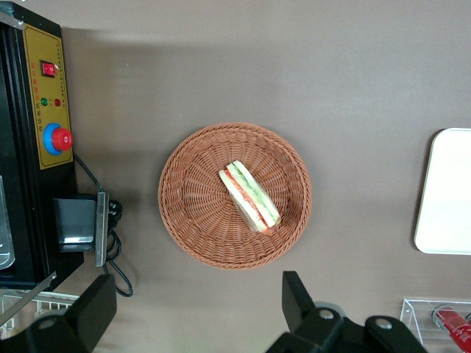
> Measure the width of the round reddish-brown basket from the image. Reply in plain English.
Close to 29.2 centimeters.
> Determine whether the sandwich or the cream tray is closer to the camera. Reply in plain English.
The sandwich is closer to the camera.
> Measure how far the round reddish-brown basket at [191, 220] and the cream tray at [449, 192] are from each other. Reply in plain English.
That's roughly 53.4 centimeters.
